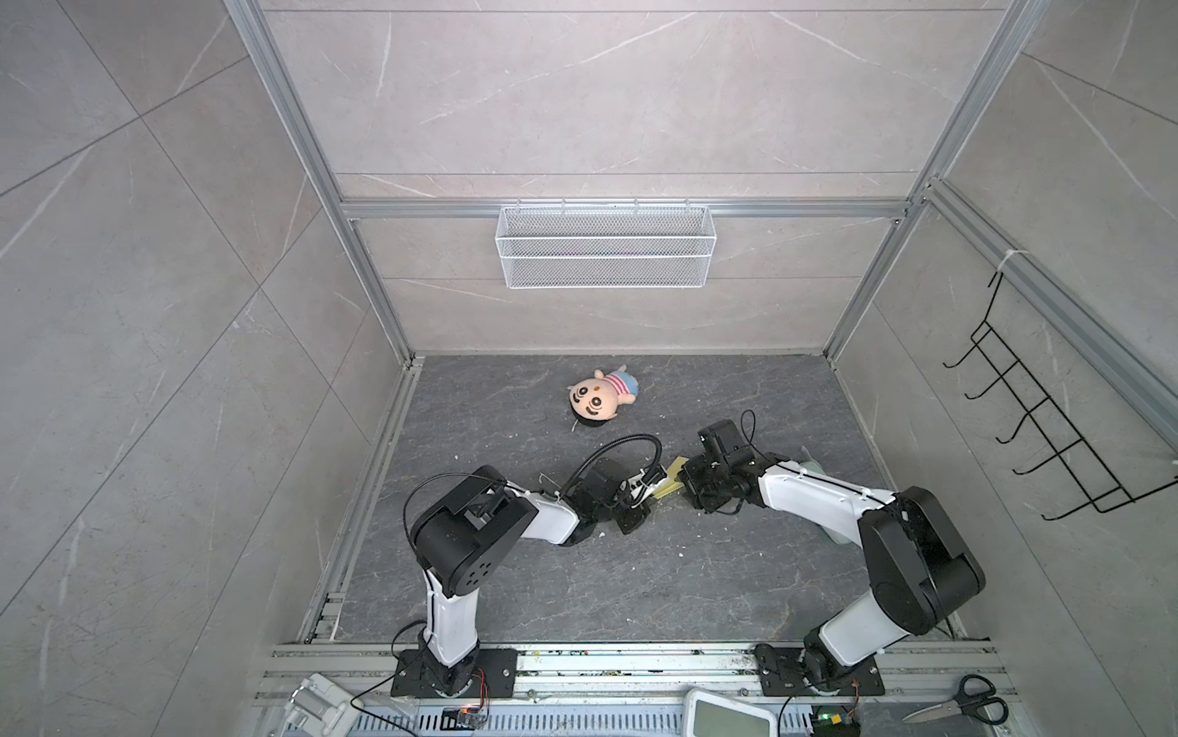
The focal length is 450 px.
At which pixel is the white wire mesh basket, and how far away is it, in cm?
(531, 255), 95.8 cm
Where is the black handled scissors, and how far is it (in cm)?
(975, 694), 73.1 cm
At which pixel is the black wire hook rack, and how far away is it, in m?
(1101, 490), 0.603 m
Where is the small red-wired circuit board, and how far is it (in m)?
(462, 718), 0.711 m
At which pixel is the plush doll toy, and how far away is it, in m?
(596, 400), 1.024 m
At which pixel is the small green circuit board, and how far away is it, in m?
(838, 724), 0.717 m
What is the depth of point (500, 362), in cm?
122.0
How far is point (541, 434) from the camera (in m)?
1.067
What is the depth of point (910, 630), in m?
0.468
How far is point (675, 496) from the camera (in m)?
0.954
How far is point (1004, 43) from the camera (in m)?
0.727
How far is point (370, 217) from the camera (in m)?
0.973
